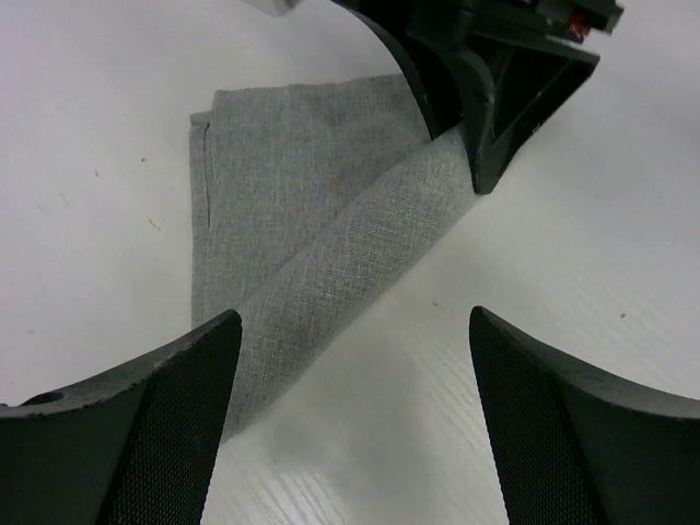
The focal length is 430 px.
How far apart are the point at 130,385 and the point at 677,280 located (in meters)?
0.26

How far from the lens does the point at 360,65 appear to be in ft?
0.93

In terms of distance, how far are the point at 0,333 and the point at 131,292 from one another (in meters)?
0.07

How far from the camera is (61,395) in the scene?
7.9 centimetres

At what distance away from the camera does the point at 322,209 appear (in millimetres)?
247

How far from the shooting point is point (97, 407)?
2.81 inches

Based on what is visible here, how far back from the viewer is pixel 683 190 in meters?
0.25

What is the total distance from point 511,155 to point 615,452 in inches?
7.14

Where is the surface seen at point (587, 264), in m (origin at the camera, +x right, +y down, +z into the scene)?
(0.128, 0.000, 0.235)

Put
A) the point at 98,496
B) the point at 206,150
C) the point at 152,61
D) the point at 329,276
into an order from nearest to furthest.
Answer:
the point at 98,496, the point at 329,276, the point at 206,150, the point at 152,61

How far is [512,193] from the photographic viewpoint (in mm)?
250

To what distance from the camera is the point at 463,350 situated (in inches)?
8.66

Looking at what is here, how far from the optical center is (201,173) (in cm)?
25.7

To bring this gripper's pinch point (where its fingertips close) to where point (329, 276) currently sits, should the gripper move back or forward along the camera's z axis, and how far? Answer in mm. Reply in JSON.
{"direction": "forward", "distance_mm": 49}

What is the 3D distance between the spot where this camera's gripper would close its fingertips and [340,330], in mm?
66

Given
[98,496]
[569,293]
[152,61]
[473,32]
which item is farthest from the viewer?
[152,61]

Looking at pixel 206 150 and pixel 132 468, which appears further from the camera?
pixel 206 150

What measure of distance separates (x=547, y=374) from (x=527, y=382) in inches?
0.40

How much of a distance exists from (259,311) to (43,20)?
11.16 inches

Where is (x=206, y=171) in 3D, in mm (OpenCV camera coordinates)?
(-91, -56, 258)

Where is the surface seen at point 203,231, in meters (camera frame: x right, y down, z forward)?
(-0.087, -0.019, 0.244)

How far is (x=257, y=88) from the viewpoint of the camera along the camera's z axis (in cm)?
27.7

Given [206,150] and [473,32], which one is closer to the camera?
[473,32]

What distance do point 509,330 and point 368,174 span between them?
0.510 ft

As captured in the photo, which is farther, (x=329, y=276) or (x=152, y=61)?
(x=152, y=61)

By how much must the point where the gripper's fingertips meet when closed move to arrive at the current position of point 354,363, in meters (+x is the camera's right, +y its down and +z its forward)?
(0.001, 0.032, 0.069)

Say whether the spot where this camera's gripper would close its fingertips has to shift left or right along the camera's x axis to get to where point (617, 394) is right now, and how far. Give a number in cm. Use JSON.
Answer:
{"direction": "right", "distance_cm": 4.9}
